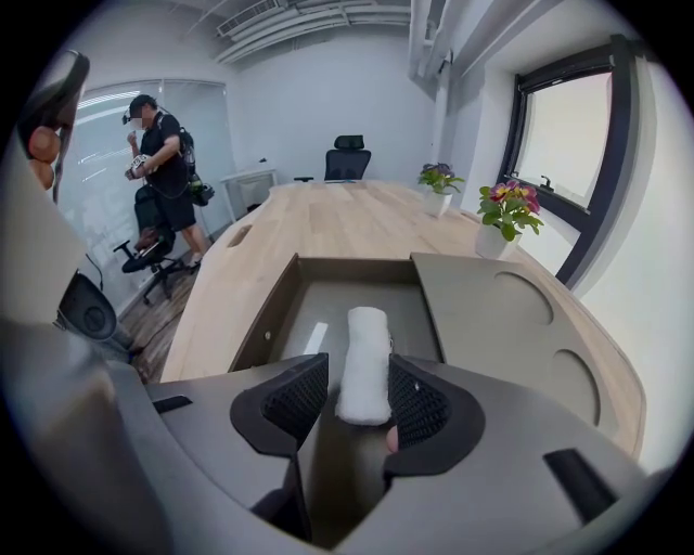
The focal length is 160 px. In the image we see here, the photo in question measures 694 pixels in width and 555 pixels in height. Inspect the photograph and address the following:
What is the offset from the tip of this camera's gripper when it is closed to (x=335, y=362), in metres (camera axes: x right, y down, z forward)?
(-0.009, 0.023, 0.025)

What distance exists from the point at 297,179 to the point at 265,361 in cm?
165.2

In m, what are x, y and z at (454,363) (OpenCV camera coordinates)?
(0.064, 0.055, 0.086)

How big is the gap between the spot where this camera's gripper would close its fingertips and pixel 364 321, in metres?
0.03

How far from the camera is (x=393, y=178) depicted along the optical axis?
2.03 metres

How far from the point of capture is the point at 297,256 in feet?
0.61

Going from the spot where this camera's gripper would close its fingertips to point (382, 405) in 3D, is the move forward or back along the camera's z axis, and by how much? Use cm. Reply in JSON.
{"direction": "back", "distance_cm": 2.7}

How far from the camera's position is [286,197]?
56.8cm

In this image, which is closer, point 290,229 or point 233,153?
point 290,229

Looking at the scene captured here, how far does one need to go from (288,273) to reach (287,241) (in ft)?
0.50

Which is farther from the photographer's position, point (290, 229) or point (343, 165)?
point (343, 165)

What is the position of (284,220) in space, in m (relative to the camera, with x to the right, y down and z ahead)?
(-0.172, -0.138, 0.380)

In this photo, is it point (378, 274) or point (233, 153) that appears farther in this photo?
point (233, 153)

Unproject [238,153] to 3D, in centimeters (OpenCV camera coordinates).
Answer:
(-193.5, -205.1, 201.9)

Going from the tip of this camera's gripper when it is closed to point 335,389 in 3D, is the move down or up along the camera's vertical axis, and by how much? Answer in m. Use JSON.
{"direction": "down", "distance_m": 0.045}

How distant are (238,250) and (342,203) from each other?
0.34 meters

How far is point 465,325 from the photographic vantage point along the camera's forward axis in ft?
0.35

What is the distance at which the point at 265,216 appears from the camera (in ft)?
1.36

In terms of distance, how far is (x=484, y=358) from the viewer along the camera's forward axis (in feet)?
0.28

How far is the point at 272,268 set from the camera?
0.758 feet

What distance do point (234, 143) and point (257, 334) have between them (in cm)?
340.8

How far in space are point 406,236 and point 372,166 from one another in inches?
86.72

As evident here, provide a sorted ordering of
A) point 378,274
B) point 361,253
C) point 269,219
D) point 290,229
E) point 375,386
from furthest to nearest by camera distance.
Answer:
point 269,219, point 290,229, point 361,253, point 378,274, point 375,386

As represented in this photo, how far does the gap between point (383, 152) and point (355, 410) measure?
8.155ft

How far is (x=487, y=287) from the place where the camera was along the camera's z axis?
13.7 centimetres

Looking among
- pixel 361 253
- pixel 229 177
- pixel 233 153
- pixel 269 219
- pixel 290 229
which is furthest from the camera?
pixel 233 153

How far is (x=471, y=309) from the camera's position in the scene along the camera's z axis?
0.386 feet
